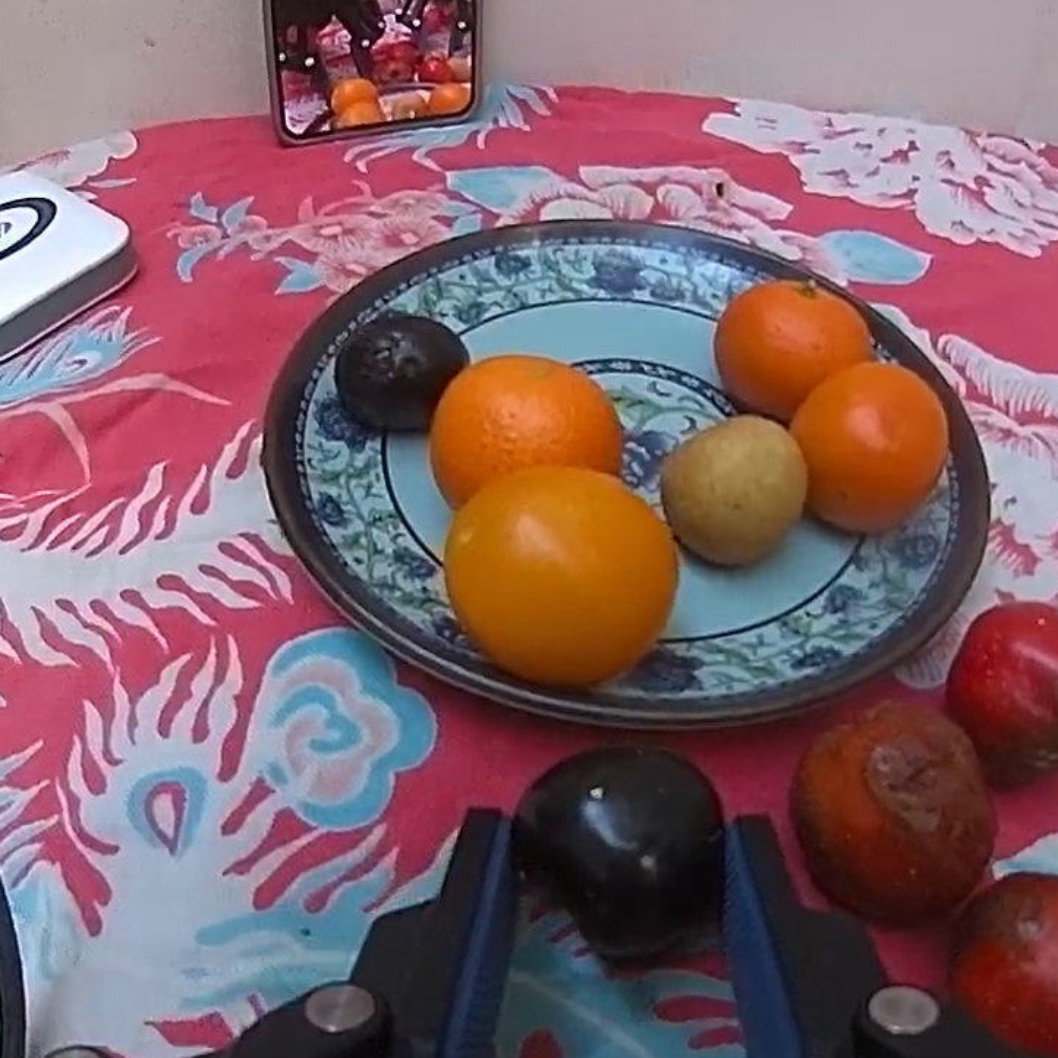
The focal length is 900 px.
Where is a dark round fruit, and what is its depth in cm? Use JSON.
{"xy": [627, 843], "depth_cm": 11.0}
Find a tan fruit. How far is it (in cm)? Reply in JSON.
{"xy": [736, 491], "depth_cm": 15.2}
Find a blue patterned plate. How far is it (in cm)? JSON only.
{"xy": [793, 619], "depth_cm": 16.3}
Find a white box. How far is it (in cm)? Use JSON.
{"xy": [9, 267], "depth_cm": 19.5}
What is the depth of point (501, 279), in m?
0.21
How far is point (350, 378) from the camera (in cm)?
17.1
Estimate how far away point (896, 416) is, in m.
0.16
